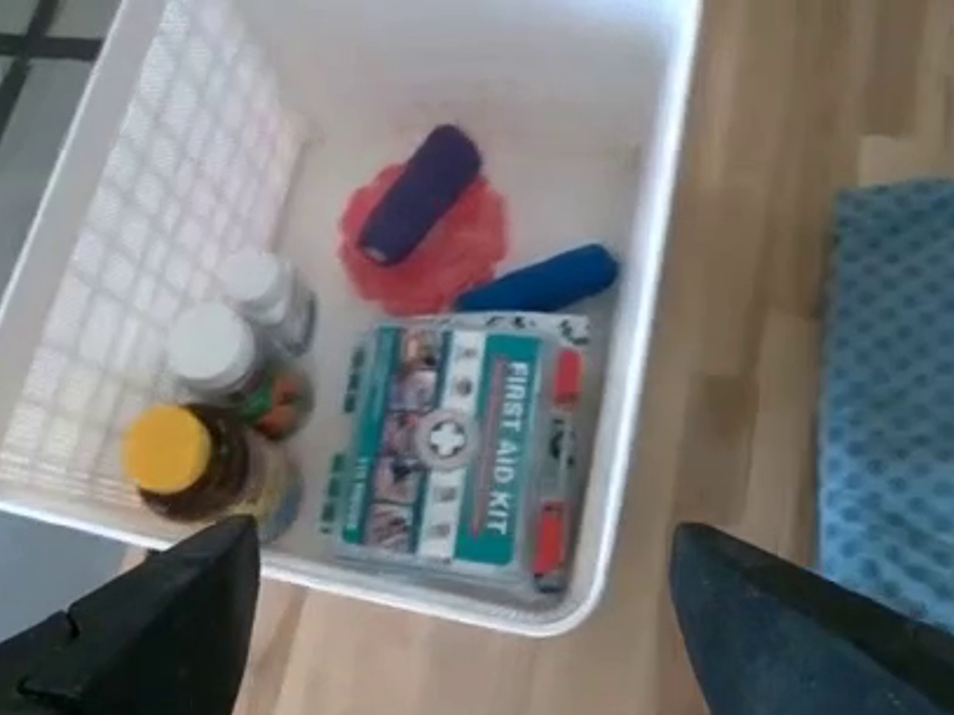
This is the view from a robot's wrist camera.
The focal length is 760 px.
Is the amber bottle right of the gripper or left of it? Pretty sure it's left.
The gripper tips — how far from the red disc? Report lengths in centimeters. 45 cm, roughly.
How far does the arm still need to advance before the fingertips are even with the amber bottle? Report lengths in centimeters. Estimated 28 cm.
